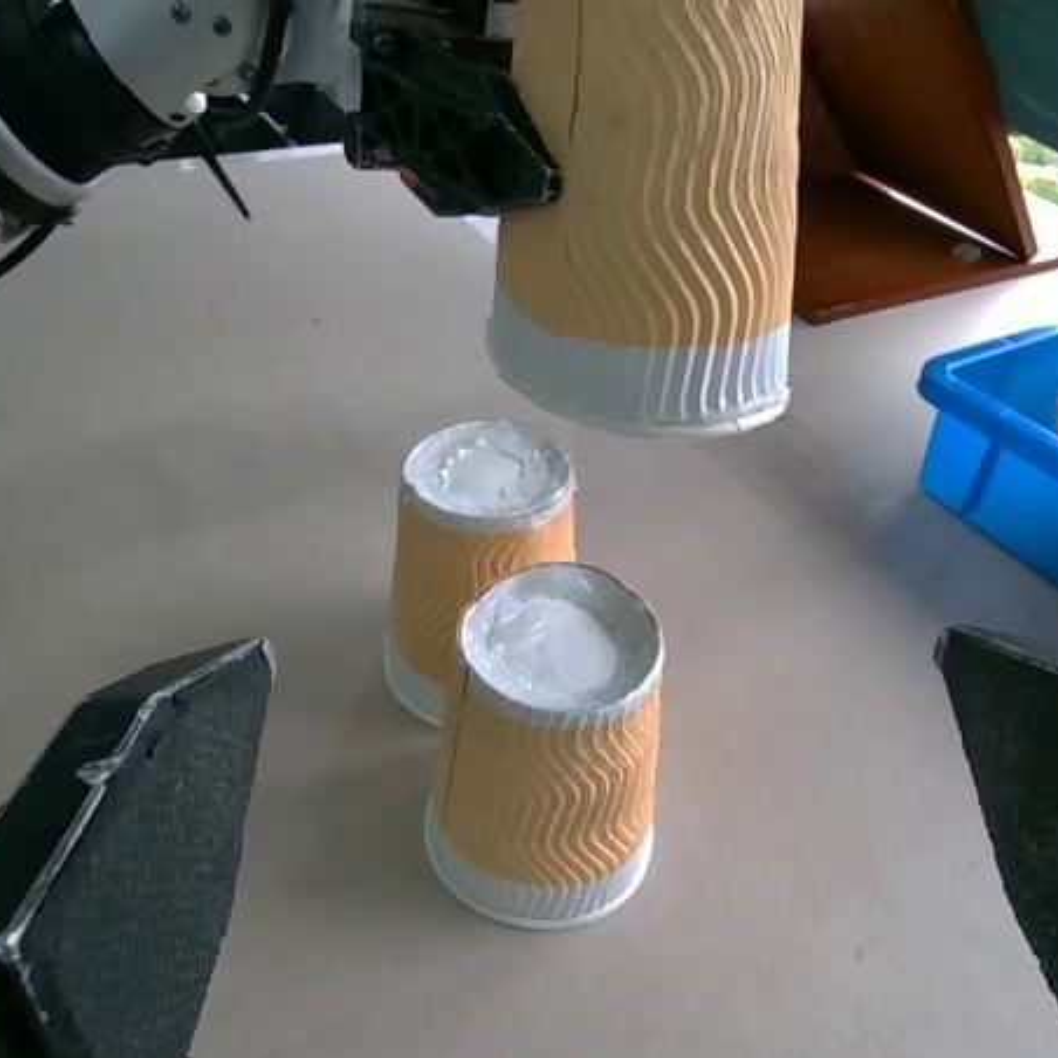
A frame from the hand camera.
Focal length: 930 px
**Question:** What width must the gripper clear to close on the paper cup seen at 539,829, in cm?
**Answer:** Looks like 5.7 cm.

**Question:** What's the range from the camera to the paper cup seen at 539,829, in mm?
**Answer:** It's roughly 244 mm from the lens.

